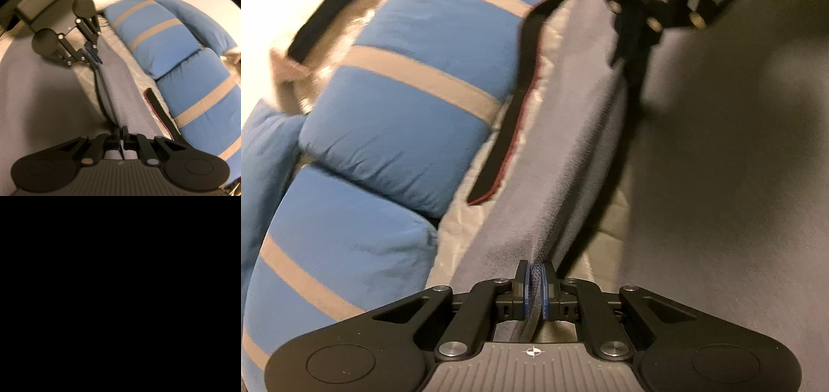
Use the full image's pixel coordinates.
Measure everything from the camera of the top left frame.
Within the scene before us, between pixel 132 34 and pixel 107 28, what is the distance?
194 mm

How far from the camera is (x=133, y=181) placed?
0.138 ft

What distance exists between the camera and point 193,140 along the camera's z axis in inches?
12.48

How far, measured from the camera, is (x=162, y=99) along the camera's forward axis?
1.346 feet

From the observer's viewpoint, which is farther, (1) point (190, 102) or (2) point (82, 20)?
(1) point (190, 102)

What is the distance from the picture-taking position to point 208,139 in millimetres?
283

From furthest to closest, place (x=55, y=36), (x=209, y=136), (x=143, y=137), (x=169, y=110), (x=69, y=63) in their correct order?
(x=169, y=110) → (x=209, y=136) → (x=69, y=63) → (x=55, y=36) → (x=143, y=137)

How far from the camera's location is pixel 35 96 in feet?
0.473

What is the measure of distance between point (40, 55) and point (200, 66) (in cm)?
51.2

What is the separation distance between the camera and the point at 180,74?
380mm

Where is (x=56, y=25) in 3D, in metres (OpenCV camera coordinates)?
(-0.114, -0.136, 0.141)

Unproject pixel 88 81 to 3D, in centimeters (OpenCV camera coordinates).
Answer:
(-6.9, -4.7, 24.2)

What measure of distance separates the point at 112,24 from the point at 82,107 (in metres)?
0.605

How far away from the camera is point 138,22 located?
46.8 cm

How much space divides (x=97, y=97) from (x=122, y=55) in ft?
0.939

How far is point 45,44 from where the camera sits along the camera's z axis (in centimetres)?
14.9

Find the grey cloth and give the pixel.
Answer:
(117,84)

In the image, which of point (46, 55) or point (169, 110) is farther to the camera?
point (169, 110)
